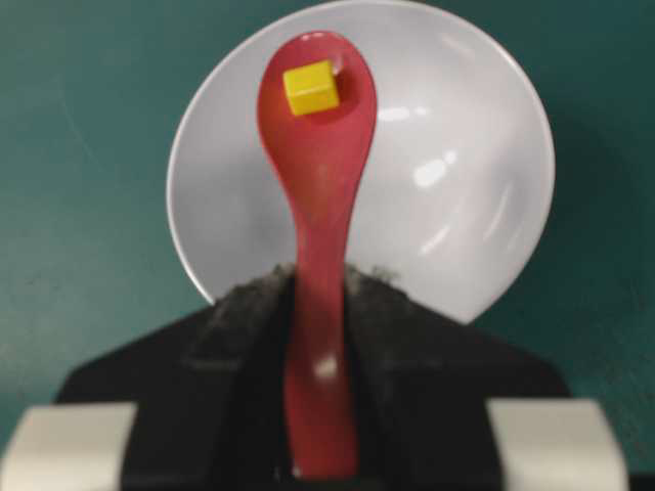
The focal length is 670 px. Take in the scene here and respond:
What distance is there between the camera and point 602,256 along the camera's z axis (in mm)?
301

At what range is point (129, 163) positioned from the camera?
0.364 meters

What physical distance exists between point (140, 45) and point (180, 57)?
28 mm

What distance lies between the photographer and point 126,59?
0.384 metres

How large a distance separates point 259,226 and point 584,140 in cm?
16.1

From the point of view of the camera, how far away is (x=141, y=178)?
0.360 metres

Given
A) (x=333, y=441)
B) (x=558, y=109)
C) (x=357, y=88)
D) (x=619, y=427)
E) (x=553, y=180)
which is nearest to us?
(x=333, y=441)

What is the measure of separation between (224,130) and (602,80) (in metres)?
0.185

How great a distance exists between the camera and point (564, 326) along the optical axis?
0.296m

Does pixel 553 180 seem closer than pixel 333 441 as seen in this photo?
No

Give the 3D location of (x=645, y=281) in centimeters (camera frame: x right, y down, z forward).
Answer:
(14.3, 1.2, 29.5)

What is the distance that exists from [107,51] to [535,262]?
0.268 meters

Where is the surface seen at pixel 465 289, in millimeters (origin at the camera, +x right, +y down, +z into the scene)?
(57, 14, 267)

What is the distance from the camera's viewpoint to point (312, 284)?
0.527ft

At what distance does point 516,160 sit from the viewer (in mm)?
269

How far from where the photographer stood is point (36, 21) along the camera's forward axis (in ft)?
1.330

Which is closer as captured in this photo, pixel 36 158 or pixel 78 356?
pixel 78 356

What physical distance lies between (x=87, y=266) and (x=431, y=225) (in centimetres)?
18.1

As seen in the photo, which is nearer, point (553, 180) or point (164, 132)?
point (553, 180)

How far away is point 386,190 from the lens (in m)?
0.316

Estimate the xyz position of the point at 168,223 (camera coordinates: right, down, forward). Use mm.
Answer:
(-81, -17, 349)

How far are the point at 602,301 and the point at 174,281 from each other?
0.671 ft

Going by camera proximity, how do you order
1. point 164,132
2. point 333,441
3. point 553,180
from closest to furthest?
point 333,441 → point 553,180 → point 164,132
